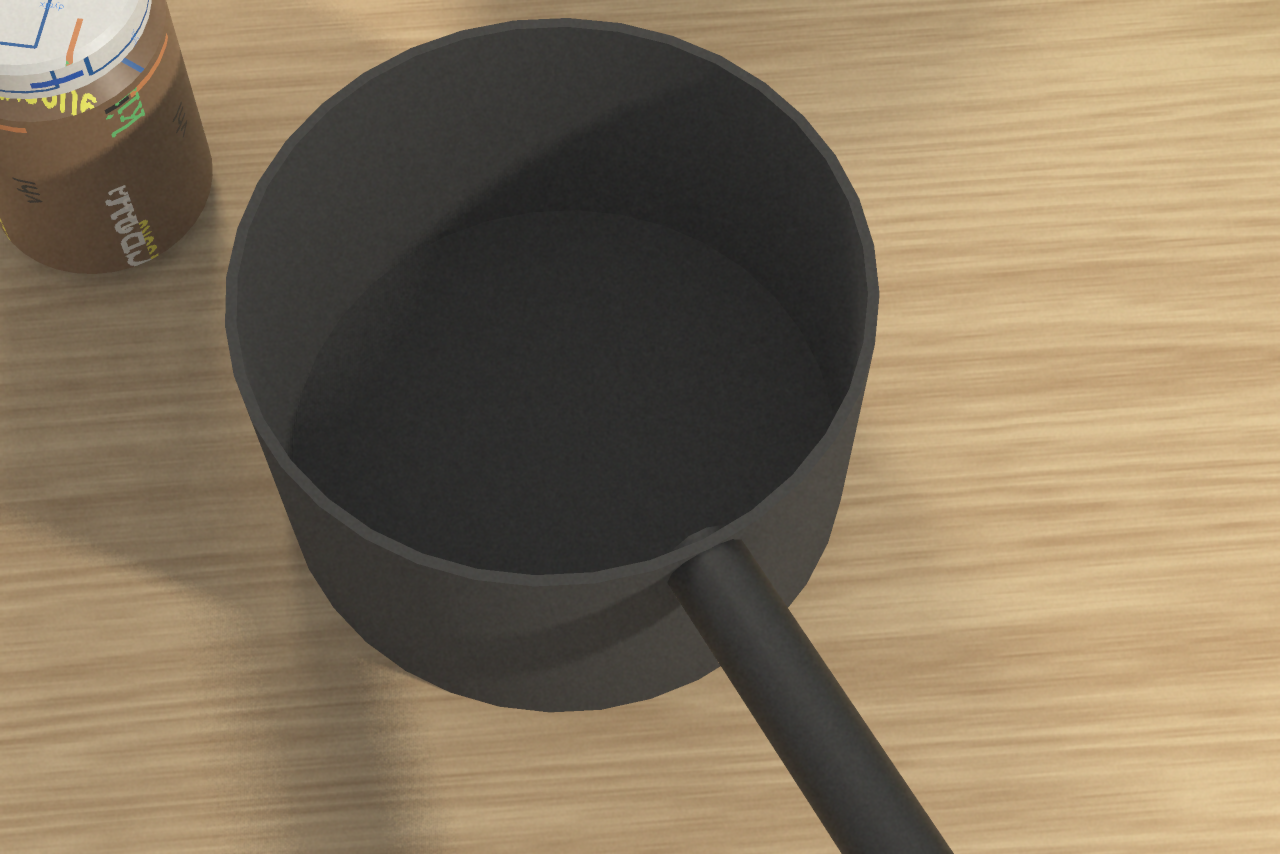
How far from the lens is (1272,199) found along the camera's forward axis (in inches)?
30.25

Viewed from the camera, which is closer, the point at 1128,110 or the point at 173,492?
the point at 173,492

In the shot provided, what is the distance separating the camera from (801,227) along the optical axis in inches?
27.66

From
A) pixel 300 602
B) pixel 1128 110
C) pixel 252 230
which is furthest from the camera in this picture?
pixel 1128 110

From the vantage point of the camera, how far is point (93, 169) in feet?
2.310

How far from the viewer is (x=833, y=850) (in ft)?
2.216

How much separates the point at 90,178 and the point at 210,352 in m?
0.068

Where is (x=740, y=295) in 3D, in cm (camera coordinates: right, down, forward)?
(3.0, -4.0, 74.9)

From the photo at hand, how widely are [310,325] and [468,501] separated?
0.229ft

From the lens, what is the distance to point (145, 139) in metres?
0.708

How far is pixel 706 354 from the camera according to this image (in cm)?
74.0

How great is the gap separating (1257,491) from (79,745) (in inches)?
13.54

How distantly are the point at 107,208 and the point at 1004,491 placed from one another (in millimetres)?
273

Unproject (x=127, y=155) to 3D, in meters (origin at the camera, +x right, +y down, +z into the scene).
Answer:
(-0.146, -0.077, 0.707)

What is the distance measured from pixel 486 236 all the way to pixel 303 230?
8.0cm

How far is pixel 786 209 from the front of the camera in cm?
70.6

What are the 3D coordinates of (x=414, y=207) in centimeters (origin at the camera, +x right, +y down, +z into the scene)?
(-6.7, -6.5, 73.7)

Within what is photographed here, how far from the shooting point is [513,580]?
60.9 centimetres

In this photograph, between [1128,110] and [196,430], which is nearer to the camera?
[196,430]

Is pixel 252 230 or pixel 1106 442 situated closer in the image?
pixel 252 230

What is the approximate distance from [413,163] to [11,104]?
114 millimetres

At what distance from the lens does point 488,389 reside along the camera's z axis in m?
0.736

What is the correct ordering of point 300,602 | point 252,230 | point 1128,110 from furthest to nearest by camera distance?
point 1128,110, point 300,602, point 252,230
